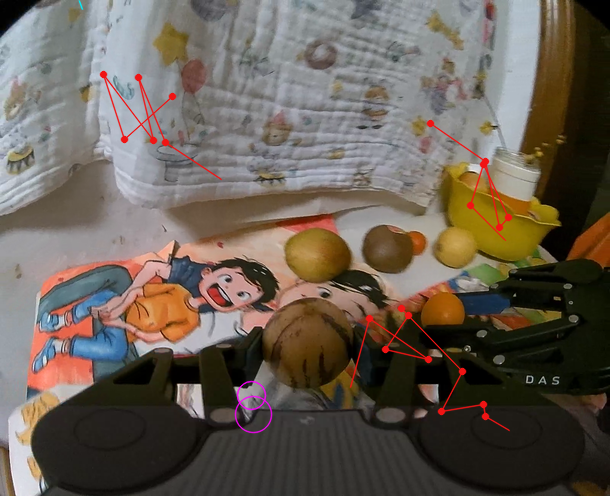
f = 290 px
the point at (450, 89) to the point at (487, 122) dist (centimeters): 13.4
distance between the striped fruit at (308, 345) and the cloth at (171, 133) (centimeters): 16.7
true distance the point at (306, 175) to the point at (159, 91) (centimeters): 17.9
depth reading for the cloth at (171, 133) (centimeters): 16.7
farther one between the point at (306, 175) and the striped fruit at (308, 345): point at (306, 175)
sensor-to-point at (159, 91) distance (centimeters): 14.4
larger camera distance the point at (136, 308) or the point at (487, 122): point at (487, 122)
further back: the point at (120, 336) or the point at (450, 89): point at (450, 89)
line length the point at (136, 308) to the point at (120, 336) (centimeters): 3.6
